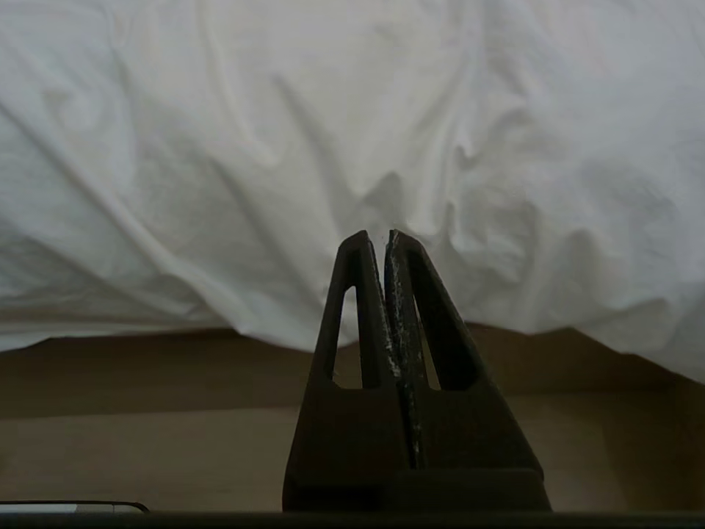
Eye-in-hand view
Estimate how far from the lens the point at 698,155 is. Tell me briefly. -> About 346 mm.
what depth is the point at 212,225 at
Tell me briefly. -> It's about 380 mm away.
Is the point at 139,463 in front of the point at 172,221, as seen from the camera? -> No.
Tell me if the point at 645,504 is nearer to the camera than 400 mm. -> No.
Quick one: depth of the point at 296,84? Tell me briefly. -> The depth is 362 mm.
If I drew a straight line from the point at 139,463 to the point at 385,123, how long would it be? Tell me briefly. -> Looks like 681 mm.
How much distance separates the camera from the point at 385,123? Tell me briefly. -> Approximately 364 mm.
Find the real distance, not the image one, between the point at 296,84 and the point at 698,155. Tell me briefly. -> That's roughly 302 mm.
